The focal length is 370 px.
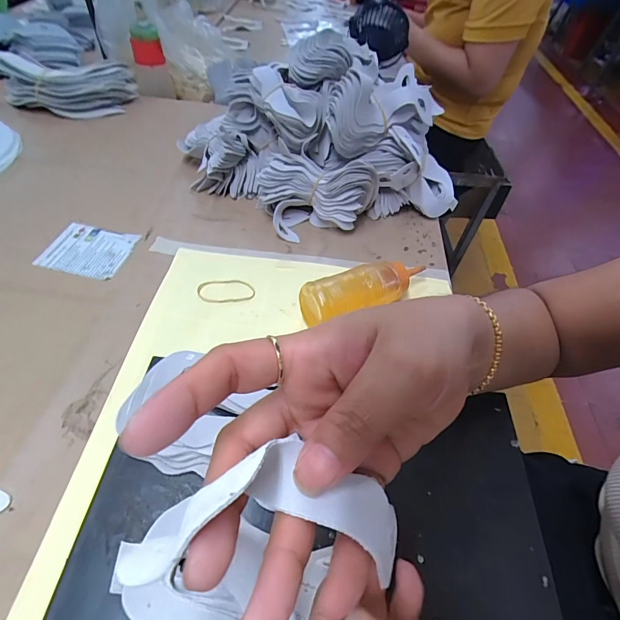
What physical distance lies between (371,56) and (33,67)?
51.2 cm

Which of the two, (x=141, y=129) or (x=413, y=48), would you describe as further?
(x=413, y=48)

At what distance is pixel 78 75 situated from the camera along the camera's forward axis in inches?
22.23

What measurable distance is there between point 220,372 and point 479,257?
1622mm

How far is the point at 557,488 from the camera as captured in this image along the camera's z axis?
1.142ft

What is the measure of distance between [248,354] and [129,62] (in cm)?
73.3

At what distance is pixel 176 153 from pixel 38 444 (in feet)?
1.38

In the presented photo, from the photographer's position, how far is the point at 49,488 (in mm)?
270

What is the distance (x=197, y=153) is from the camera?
0.52m

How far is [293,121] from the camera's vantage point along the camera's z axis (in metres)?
0.42

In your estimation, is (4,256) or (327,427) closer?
(327,427)

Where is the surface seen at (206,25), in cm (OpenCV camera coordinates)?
(-20.1, -55.4, 72.5)

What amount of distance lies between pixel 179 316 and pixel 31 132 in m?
0.44

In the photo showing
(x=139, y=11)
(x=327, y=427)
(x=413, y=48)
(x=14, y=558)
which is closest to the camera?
(x=327, y=427)

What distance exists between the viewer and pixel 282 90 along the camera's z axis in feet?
1.39

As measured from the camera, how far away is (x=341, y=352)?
14.4cm

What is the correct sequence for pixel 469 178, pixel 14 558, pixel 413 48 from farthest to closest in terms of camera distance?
pixel 469 178 > pixel 413 48 > pixel 14 558

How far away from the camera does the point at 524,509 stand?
26.4 cm

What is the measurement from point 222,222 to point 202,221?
0.02m

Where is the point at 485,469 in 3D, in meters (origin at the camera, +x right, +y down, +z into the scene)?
(0.137, 0.124, 0.290)

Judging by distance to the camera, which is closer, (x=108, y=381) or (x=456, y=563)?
(x=456, y=563)

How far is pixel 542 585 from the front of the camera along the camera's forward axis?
23.8 cm

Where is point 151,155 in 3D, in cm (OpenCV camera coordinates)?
(-23.6, -23.1, 55.5)
